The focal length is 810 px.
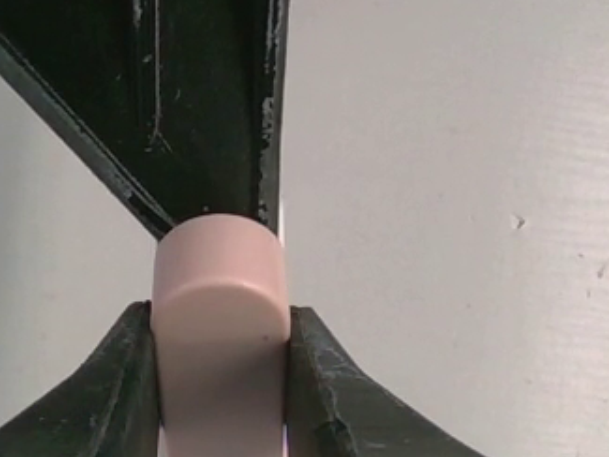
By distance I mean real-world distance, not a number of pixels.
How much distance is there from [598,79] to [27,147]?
0.791 feet

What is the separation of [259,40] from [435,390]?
223 mm

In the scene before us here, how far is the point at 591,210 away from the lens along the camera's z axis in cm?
34.1

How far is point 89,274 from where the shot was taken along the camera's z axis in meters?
0.328

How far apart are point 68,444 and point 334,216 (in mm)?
257

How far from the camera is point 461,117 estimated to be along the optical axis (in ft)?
1.125

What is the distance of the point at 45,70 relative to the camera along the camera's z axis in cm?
13.3

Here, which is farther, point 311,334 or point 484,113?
point 484,113

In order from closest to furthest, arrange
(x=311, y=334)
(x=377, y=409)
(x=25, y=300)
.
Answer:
(x=377, y=409) < (x=311, y=334) < (x=25, y=300)

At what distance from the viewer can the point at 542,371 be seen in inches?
13.04

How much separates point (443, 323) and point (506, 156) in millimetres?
74

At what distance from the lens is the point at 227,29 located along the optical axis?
0.136 m

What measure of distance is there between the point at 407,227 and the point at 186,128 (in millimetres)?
208

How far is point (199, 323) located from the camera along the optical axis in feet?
0.399

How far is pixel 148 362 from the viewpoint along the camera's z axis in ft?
0.388

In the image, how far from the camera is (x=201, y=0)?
13.4 centimetres

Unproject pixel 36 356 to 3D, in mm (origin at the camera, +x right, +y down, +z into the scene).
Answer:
(-110, 52, 323)

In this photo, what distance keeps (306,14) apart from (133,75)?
22.3 centimetres

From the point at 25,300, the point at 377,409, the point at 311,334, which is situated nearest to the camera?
the point at 377,409

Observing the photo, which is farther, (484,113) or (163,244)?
(484,113)

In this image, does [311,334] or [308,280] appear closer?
[311,334]

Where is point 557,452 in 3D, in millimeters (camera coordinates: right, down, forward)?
(99, 88, 328)

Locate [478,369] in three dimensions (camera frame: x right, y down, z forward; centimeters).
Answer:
(6.9, 5.7, 33.0)
